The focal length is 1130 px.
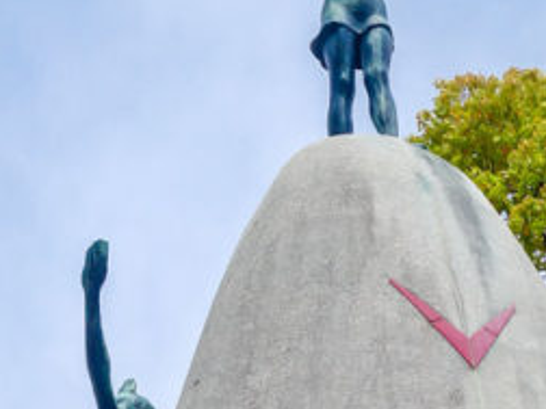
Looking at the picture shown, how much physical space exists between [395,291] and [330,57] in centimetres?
309

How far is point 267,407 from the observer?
3.90 meters

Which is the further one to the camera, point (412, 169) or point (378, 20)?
point (378, 20)

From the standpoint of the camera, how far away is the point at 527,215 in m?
11.9

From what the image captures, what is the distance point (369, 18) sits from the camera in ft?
23.4

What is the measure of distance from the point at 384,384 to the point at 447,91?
11.2m

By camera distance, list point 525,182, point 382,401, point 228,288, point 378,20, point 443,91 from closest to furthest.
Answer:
point 382,401, point 228,288, point 378,20, point 525,182, point 443,91

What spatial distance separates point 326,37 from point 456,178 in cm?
232

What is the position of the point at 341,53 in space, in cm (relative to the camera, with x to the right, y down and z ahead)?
(42, -93, 697)

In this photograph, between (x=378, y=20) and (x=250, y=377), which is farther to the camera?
(x=378, y=20)

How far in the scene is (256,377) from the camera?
4.02 m

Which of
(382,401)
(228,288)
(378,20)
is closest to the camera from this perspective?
(382,401)

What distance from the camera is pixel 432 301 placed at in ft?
13.7

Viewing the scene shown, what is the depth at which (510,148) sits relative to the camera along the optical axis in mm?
13845

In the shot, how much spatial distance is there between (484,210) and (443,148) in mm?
9499

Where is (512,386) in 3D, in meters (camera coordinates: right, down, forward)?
(0.86, 0.65, 3.98)

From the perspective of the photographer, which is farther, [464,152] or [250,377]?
[464,152]

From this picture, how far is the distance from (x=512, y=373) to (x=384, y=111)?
9.44 feet

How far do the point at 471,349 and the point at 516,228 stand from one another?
822 cm

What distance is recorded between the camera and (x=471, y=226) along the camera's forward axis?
469cm

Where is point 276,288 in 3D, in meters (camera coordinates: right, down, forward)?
(0.01, 0.32, 4.32)

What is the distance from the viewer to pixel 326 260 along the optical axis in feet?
14.3

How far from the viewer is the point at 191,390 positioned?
13.9 ft
